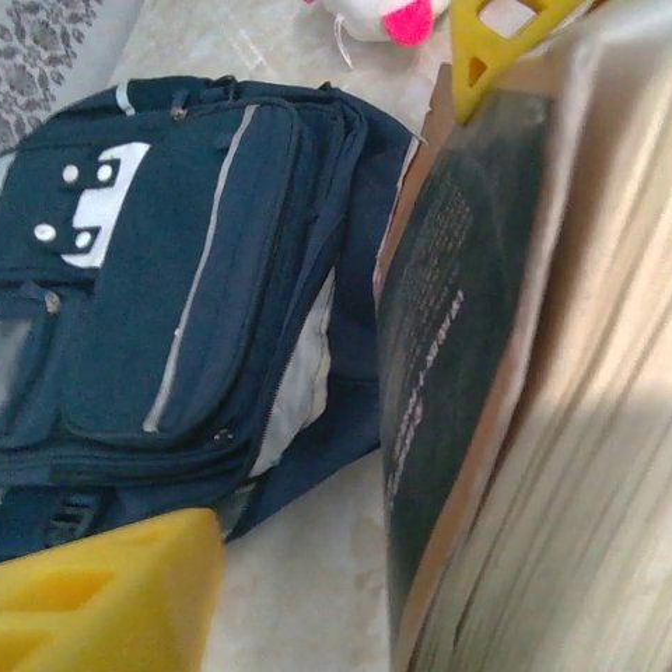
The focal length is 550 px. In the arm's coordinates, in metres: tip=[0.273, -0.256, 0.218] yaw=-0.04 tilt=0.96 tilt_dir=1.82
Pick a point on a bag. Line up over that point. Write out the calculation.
Bag: pixel (170, 248)
Going straight down, the gripper lands at: (525, 575)
Gap right in the picture ≈ -0.219 m
Gap up in the picture ≈ 0.201 m
Picture right, in the arm's axes = (cos(yaw), sin(yaw)) = (cos(-0.04), sin(-0.04)) = (0.999, -0.040)
Picture up, in the arm's axes = (-sin(yaw), cos(yaw)) = (0.040, 0.999)
Move = gap right * picture right + gap up * picture up = -0.219 * (0.999, -0.040) + 0.201 * (0.040, 0.999) = (-0.211, 0.210) m
Goal = tip + move = (0.273, -0.256) + (-0.211, 0.210) = (0.062, -0.046) m
Distance to move = sqrt((-0.211)^2 + 0.210^2) = 0.298 m
Lined up to begin with (within 0.02 m)? 0.298 >= 0.02, so no
